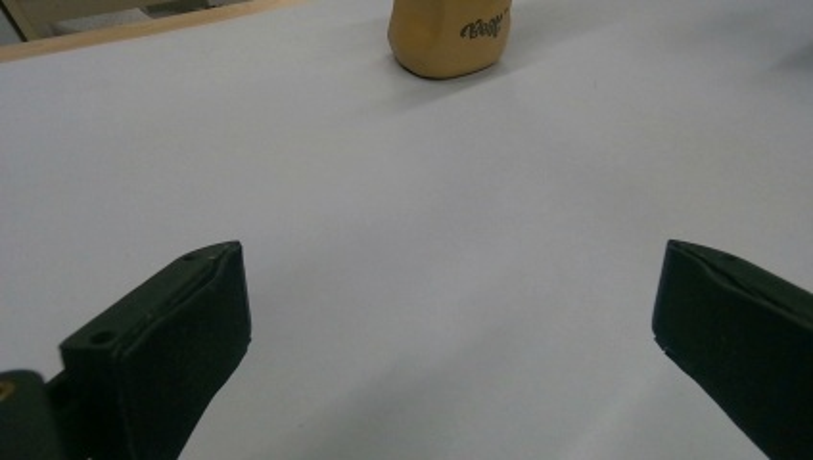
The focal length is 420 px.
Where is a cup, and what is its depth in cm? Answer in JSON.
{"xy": [447, 35], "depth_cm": 26.1}
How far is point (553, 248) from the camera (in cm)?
18.4
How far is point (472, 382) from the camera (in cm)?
14.1
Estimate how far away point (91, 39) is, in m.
0.359
